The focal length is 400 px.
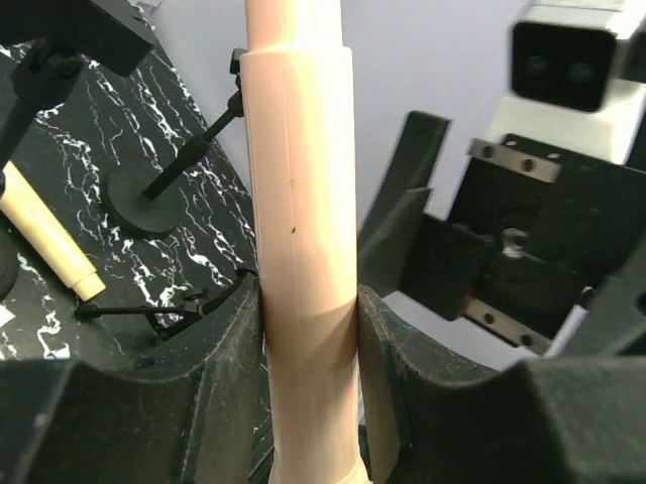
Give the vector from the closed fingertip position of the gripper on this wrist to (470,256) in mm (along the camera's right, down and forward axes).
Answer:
(80, -12, 50)

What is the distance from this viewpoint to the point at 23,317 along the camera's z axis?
36.8cm

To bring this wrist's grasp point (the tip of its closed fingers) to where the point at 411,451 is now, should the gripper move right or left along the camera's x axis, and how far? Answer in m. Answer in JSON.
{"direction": "right", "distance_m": 0.018}

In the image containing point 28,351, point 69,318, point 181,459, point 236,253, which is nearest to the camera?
point 181,459

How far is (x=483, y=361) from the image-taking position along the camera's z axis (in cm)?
63.1

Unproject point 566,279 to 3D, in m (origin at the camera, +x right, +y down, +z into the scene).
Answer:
(0.114, 0.016, 0.178)

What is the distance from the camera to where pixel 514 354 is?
23.95 inches

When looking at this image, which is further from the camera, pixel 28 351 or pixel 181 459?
pixel 28 351

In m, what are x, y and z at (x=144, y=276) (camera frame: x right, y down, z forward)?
(-0.209, 0.039, 0.482)

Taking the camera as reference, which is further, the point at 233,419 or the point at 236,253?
the point at 236,253

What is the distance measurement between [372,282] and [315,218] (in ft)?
0.33

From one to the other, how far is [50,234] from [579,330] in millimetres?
438

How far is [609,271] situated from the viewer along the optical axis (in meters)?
0.17

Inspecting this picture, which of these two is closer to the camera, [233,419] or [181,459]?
[181,459]

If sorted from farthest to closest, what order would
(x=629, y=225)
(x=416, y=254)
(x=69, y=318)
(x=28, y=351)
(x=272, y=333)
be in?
(x=69, y=318)
(x=28, y=351)
(x=416, y=254)
(x=629, y=225)
(x=272, y=333)

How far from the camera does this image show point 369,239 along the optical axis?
0.612ft

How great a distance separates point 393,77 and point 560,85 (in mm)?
450

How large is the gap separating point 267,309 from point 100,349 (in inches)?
14.20

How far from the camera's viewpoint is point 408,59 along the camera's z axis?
22.28 inches

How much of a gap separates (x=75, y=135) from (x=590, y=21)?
539 millimetres

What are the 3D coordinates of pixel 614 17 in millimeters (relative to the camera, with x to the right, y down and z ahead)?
(108, -82, 141)

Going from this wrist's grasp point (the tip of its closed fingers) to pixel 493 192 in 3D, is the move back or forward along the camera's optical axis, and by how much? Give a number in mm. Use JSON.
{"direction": "forward", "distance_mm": 48}

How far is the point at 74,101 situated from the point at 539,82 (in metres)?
0.55

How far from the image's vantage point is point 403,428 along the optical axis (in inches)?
2.63

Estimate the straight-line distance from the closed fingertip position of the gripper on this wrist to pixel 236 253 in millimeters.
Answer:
487

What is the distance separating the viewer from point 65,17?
16.8 cm

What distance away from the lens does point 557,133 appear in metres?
0.18
